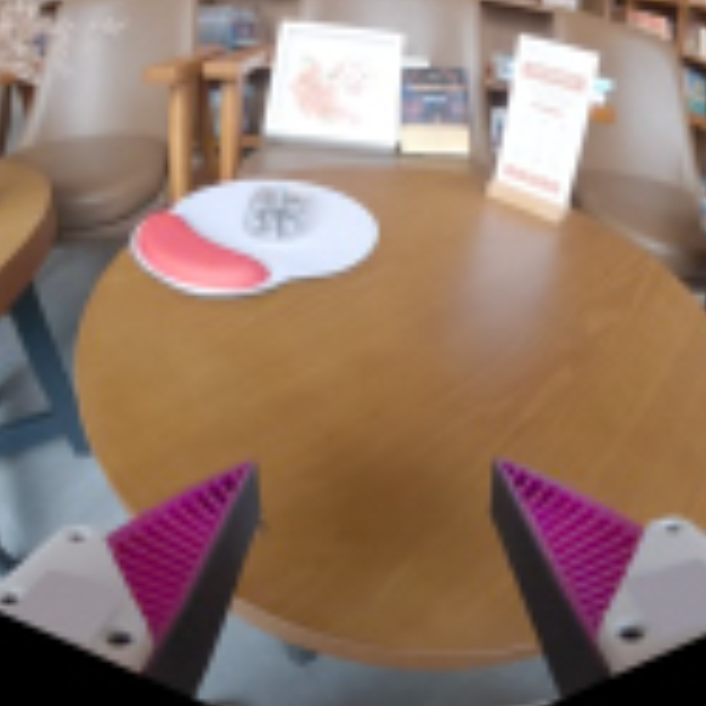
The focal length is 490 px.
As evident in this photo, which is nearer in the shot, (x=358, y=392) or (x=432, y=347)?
(x=358, y=392)

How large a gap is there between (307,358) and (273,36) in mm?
2165

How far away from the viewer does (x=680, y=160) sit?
42.82 inches

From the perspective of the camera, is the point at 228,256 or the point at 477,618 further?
the point at 228,256

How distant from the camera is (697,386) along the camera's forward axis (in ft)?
1.169

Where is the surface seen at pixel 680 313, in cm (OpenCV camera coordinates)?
(34.5, -3.0, 44.0)

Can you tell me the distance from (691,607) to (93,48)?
141.4 centimetres

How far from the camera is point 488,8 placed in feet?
5.875

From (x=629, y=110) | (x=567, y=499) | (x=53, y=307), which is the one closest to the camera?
(x=567, y=499)

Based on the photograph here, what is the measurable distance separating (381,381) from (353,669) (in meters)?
0.538

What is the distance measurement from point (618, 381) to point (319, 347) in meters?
0.242

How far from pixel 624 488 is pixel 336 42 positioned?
1.084 metres

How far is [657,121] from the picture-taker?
3.458 ft

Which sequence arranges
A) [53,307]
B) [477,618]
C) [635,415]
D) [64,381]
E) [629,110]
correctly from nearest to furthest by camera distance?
1. [477,618]
2. [635,415]
3. [64,381]
4. [629,110]
5. [53,307]

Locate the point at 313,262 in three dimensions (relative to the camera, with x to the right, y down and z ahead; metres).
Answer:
(-0.037, -0.083, 0.454)

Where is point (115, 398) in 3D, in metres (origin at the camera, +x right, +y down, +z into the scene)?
(-0.163, 0.036, 0.313)

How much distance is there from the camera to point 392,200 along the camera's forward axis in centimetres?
58.3

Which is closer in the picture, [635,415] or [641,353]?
[635,415]

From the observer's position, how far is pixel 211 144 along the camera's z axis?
4.197 feet

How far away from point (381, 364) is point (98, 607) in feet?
0.975

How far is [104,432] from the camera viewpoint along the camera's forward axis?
29.0 centimetres

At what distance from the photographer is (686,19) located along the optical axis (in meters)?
2.037

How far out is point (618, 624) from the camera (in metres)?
0.070
